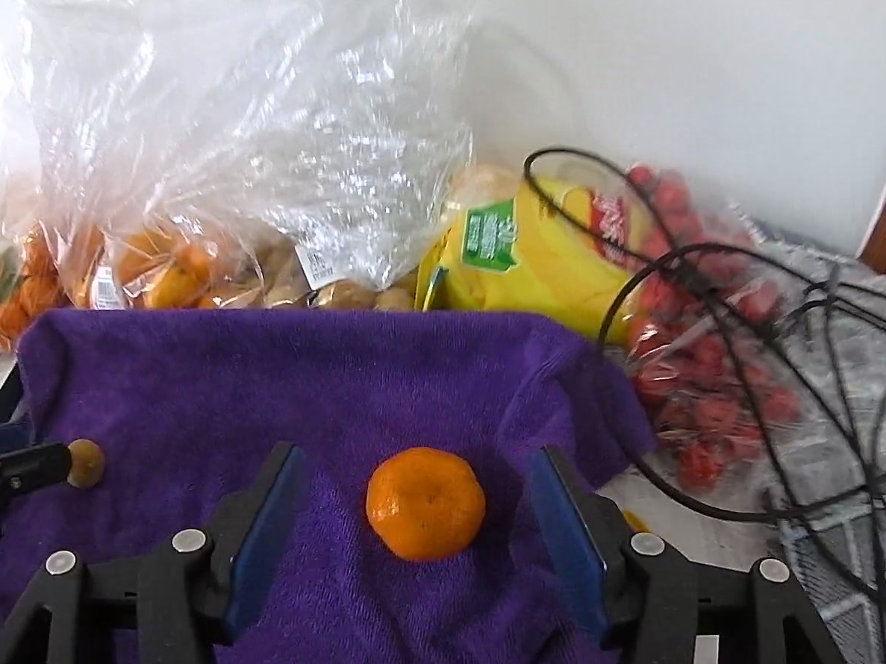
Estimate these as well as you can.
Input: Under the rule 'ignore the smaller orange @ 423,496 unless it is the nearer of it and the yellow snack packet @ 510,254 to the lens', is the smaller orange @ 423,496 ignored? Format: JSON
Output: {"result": "no"}
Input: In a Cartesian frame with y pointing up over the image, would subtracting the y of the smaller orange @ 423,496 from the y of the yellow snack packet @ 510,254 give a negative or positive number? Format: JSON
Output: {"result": "positive"}
